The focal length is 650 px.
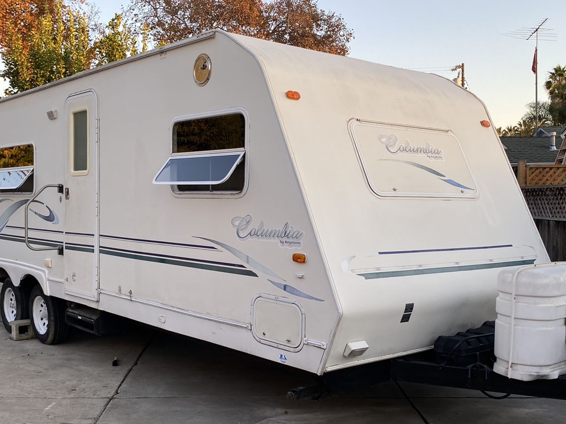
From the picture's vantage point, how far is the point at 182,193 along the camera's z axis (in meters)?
5.19

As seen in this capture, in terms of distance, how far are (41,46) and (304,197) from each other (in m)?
14.0

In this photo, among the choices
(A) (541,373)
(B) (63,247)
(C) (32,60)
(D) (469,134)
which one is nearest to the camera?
(A) (541,373)

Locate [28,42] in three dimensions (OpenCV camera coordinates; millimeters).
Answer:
(-7062, -4693, 17975)

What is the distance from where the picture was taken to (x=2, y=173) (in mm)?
7883

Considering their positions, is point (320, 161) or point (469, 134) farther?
point (469, 134)

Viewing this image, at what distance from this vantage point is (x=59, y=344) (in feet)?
24.2

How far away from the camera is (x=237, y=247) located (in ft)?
15.3

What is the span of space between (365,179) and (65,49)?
45.9ft

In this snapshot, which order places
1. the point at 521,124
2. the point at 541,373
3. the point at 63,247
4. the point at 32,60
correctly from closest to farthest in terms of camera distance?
the point at 541,373 → the point at 63,247 → the point at 32,60 → the point at 521,124

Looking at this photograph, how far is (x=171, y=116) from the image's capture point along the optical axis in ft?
17.6

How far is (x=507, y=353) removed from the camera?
13.0 feet

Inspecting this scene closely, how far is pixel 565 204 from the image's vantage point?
7.85 meters

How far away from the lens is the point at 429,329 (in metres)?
4.51

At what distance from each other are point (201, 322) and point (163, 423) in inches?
32.1

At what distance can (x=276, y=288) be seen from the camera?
14.3 feet

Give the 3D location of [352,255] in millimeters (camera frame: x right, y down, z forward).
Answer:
(444, 280, 4193)

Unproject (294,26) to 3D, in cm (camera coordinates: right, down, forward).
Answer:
(40, -685, 2430)

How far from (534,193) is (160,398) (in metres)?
5.59

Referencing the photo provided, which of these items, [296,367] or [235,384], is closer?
[296,367]

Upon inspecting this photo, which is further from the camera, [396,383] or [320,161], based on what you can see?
[396,383]

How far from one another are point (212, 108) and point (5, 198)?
411 cm

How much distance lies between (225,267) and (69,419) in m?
1.76
